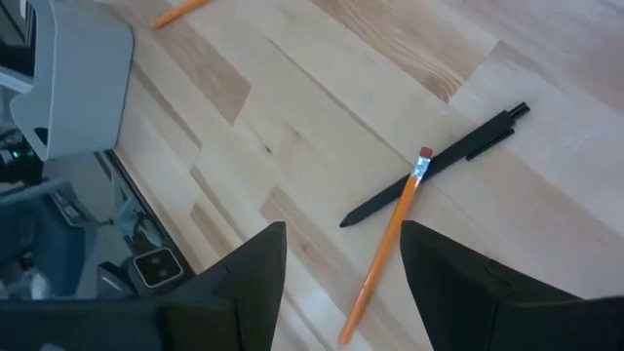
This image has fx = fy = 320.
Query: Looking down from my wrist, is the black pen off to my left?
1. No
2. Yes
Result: 1.
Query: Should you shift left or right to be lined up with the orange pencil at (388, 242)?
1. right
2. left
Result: 1.
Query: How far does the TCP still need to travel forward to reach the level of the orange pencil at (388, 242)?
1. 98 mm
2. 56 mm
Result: 1.
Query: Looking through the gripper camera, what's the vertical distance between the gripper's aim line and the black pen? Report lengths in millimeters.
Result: up 18 mm
